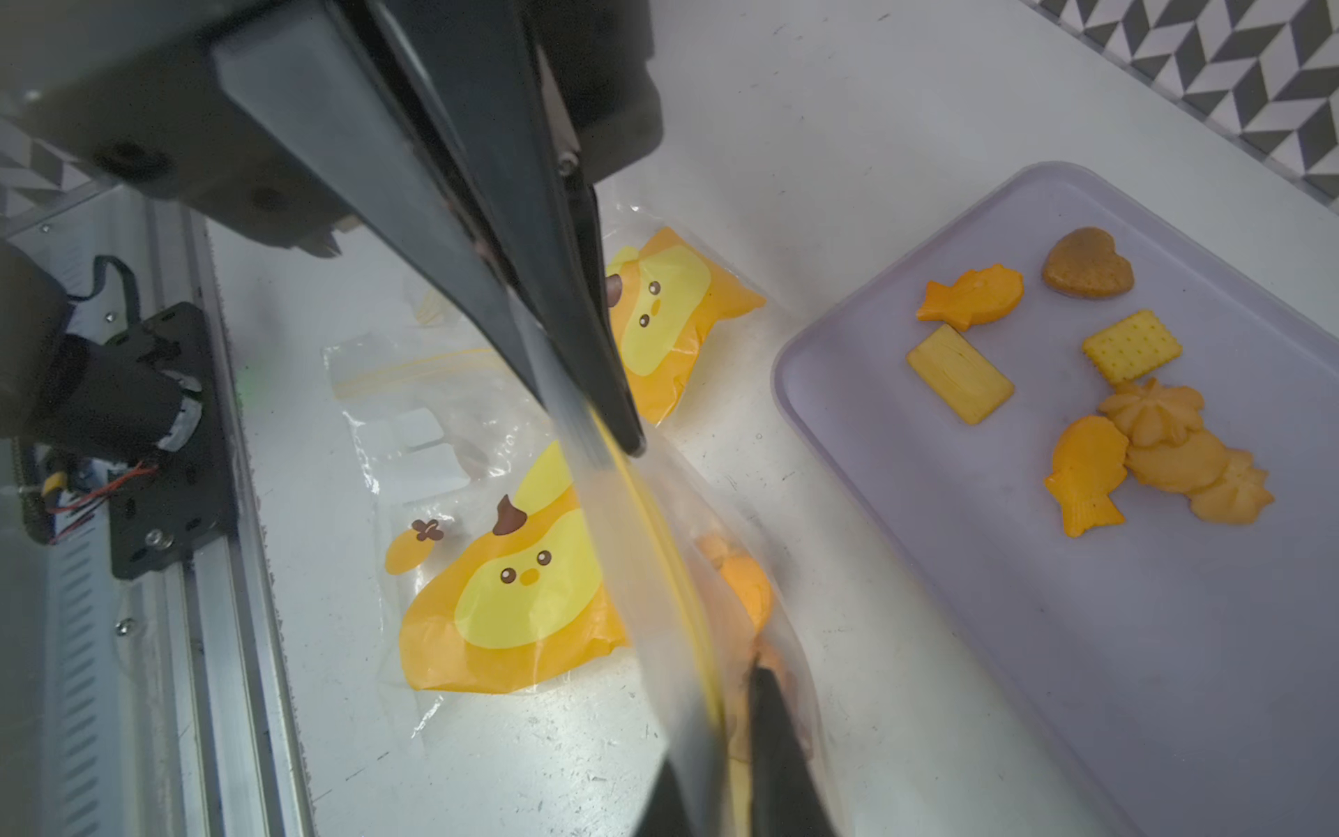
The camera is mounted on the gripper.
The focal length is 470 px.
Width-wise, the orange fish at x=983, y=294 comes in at 34 millimeters.
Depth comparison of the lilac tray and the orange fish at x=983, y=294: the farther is the orange fish.
